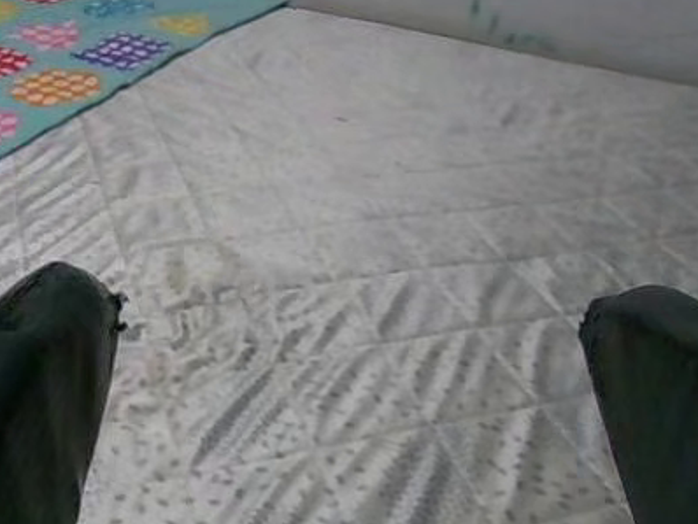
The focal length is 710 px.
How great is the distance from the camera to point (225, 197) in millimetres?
812

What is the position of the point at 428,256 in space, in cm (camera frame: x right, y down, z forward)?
(8.2, -0.5, 75.0)

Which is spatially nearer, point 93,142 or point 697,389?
point 697,389

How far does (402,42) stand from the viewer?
1295 millimetres

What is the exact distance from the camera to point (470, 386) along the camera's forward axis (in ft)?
1.960

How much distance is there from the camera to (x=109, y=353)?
0.098 metres

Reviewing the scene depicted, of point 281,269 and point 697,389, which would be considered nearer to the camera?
point 697,389

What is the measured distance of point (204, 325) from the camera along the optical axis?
63.0 centimetres

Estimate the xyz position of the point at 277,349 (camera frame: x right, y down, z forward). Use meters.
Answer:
(-0.062, 0.076, 0.612)

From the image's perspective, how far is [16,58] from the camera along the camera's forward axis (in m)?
1.104

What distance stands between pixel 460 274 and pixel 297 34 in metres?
0.744

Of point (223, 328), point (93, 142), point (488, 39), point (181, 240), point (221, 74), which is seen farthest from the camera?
point (488, 39)

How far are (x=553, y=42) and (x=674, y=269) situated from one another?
0.664 m

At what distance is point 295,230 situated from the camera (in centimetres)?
76.9

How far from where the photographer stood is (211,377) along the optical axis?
0.577 meters

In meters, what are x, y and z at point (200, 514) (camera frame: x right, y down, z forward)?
(-0.100, 0.171, 0.471)

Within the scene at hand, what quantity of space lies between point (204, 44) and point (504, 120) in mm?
530

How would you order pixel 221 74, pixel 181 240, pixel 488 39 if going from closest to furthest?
pixel 181 240 → pixel 221 74 → pixel 488 39

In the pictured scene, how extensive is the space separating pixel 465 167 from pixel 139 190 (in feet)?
1.333

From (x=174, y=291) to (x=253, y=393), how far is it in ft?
0.499

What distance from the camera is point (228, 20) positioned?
1320mm

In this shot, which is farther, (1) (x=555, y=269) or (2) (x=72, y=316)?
(1) (x=555, y=269)

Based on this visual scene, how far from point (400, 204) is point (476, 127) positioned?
10.08 inches
